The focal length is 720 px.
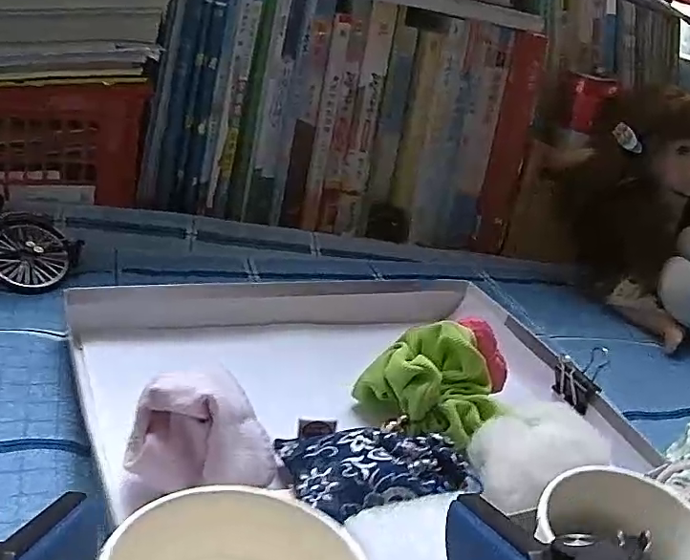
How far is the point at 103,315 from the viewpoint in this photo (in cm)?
42.4

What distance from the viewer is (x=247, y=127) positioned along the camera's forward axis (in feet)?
1.997

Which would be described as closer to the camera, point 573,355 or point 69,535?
point 69,535

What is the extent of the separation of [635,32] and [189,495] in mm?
736

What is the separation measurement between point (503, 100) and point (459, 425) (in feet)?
1.352

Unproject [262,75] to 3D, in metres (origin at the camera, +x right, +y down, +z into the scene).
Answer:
(-0.069, -0.177, 0.594)

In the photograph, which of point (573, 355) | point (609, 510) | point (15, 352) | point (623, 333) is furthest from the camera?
point (623, 333)

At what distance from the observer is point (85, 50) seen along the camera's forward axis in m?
0.482

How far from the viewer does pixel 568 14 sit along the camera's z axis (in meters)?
0.697

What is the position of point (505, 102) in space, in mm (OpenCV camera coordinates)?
(160, -177, 683)

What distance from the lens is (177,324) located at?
450 mm

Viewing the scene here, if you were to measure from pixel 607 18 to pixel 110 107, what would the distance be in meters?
0.532

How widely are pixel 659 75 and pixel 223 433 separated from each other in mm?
693

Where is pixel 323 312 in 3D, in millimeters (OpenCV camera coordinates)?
(-15, 23, 498)

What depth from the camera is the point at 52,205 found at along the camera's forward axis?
533mm

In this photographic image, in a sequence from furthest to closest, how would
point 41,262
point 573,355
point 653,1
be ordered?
point 653,1 > point 573,355 > point 41,262

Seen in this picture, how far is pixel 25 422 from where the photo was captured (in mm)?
337

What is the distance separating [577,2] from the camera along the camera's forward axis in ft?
2.277

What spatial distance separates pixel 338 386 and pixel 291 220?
266 millimetres

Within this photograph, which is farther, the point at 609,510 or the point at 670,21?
the point at 670,21

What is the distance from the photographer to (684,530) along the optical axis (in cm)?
24.7

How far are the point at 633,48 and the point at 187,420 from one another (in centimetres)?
67.9
